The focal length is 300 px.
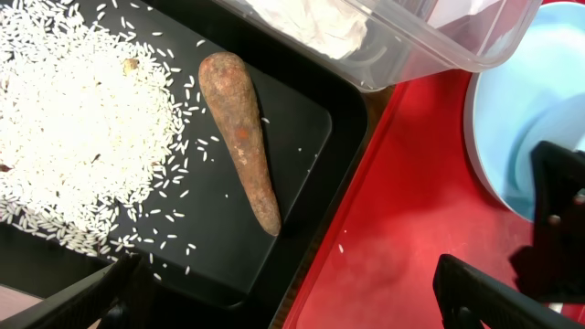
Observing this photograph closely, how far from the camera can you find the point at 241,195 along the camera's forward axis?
21.2 centimetres

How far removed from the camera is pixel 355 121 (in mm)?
197

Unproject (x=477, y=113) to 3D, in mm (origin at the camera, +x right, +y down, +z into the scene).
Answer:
(155, -43, 247)

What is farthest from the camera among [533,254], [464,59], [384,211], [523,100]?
[523,100]

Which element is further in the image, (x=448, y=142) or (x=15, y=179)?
(x=448, y=142)

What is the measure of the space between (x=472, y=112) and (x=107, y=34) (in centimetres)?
26.9

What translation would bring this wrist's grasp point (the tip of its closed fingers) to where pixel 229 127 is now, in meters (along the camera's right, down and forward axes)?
(-0.038, -0.057, 0.089)

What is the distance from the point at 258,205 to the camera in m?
0.199

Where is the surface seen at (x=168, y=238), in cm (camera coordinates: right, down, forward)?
(-8.5, 5.1, 20.3)

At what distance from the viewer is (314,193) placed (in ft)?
0.676

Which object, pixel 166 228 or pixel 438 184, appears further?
pixel 438 184

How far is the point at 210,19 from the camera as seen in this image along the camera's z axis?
186 millimetres

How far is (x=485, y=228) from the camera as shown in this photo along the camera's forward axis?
26.0cm

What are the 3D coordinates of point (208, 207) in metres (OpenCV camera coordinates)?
(-0.059, 0.030, 0.207)

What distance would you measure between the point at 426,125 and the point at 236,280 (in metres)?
0.191

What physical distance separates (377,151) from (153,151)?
164 millimetres

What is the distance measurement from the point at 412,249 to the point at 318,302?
0.291 ft

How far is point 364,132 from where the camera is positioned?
186 millimetres

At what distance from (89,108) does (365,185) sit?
0.650 ft

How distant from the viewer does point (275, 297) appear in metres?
0.191

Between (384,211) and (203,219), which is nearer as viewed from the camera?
(203,219)

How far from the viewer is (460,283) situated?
0.265 ft

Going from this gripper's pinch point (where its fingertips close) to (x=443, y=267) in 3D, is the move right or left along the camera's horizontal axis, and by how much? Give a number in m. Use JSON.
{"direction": "right", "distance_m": 0.047}

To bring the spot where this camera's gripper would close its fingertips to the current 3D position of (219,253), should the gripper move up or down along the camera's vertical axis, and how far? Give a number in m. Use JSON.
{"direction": "down", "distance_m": 0.029}

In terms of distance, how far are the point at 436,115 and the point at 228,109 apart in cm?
16.9

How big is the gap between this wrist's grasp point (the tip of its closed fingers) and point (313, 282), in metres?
0.143

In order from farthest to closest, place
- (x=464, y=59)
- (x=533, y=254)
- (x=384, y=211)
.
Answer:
(x=384, y=211), (x=533, y=254), (x=464, y=59)
